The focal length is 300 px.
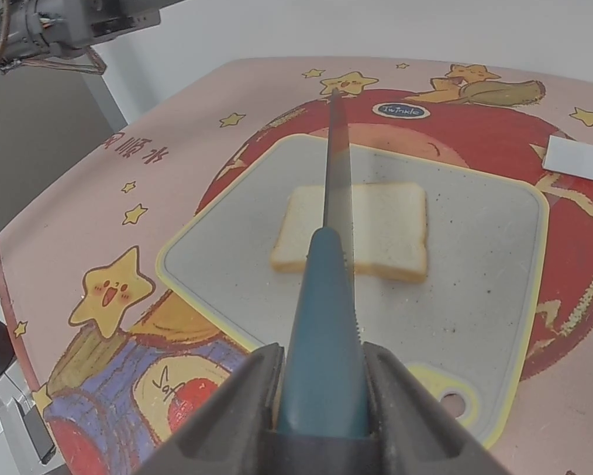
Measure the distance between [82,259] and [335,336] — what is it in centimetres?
30.2

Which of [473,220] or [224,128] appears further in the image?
[224,128]

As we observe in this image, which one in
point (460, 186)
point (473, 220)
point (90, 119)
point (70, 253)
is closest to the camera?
point (473, 220)

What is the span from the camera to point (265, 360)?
0.09 meters

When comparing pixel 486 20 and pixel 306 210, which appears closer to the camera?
pixel 306 210

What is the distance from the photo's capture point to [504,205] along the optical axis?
7.56 inches

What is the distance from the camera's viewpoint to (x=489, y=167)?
0.22 meters

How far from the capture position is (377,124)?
0.988ft

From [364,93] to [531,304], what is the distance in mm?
314

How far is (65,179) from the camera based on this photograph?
0.42m

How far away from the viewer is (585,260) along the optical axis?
15.0cm

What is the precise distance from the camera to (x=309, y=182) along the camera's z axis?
0.858 ft

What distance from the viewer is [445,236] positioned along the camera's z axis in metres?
0.19

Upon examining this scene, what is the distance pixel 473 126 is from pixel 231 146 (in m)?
0.27

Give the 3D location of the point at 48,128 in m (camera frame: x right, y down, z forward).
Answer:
(-0.647, -0.256, 0.630)

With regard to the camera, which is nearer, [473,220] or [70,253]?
[473,220]

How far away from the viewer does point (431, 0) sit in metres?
0.32

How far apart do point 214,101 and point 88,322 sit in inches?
14.70

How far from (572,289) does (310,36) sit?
535 mm

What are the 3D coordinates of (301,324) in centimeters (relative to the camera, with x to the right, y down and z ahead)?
(0.1, 2.3, 7.8)

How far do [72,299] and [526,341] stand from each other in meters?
0.34

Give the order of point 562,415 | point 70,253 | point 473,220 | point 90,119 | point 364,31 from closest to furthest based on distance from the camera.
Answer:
point 562,415 < point 473,220 < point 70,253 < point 364,31 < point 90,119

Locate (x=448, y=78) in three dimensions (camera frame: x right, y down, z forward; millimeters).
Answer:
(203, -211, 341)
